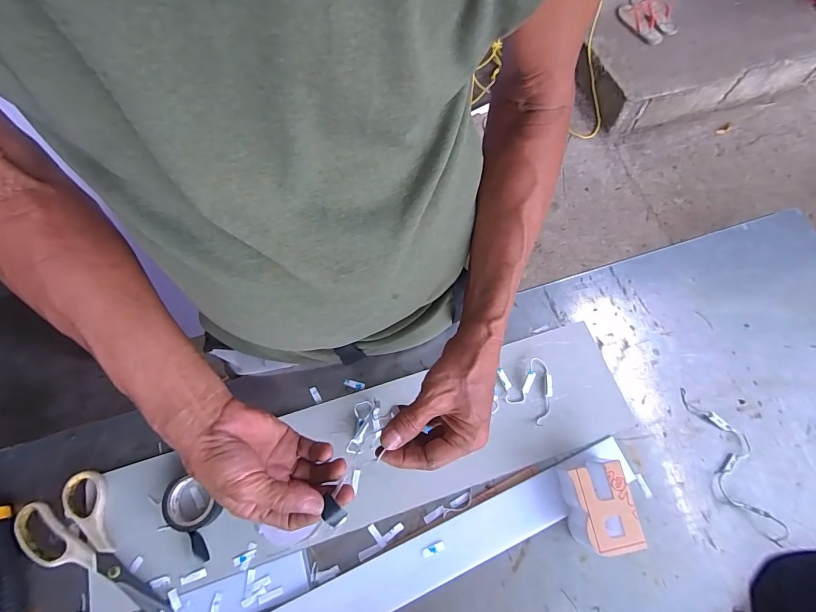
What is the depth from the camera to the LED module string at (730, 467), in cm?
45.6
